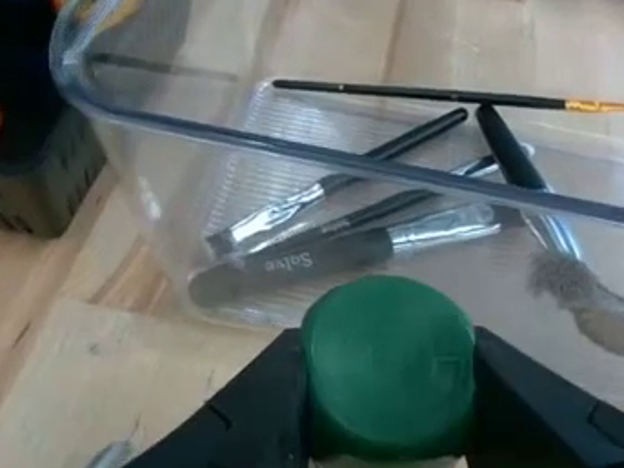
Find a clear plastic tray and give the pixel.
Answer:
[488, 210]

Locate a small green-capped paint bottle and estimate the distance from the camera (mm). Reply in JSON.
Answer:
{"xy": [388, 374], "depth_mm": 89}

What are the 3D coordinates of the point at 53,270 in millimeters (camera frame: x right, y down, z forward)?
(-91, 13, 213)

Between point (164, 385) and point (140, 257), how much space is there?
5.1 centimetres

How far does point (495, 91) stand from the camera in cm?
29.4

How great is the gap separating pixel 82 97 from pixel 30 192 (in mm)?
81

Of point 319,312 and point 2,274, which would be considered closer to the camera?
point 319,312

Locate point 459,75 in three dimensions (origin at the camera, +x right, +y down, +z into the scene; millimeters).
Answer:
(75, -80, 300)

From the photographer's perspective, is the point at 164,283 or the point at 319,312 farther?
the point at 164,283

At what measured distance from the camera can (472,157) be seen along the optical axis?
25.6cm

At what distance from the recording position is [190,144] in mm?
130

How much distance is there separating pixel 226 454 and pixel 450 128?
228 millimetres

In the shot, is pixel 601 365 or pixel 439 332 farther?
pixel 601 365

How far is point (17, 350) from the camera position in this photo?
193 millimetres

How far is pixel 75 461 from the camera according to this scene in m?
0.173

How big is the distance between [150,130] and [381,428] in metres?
0.072

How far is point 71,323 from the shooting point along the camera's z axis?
0.201 m

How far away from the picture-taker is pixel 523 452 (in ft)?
0.235

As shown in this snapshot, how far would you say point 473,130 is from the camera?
267 mm
